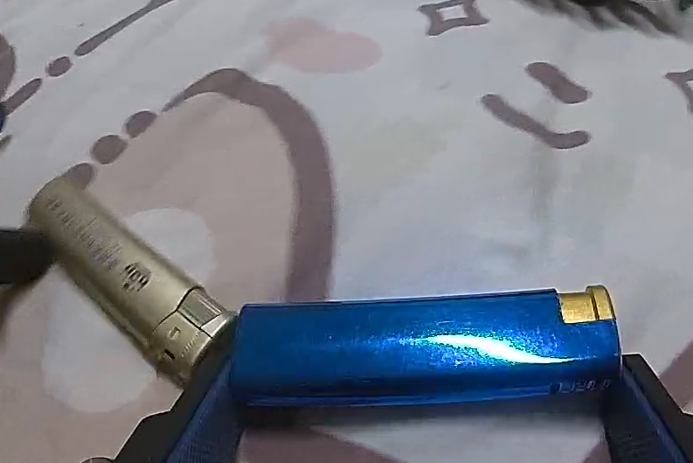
Operator: Is the shiny blue lighter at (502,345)'s pixel x-coordinate less than half the image width?
Robot: No
Operator: If a marble started at the shiny blue lighter and rolled straight toward the left edge of the photo, would it cross the photo's centre line?
Robot: Yes
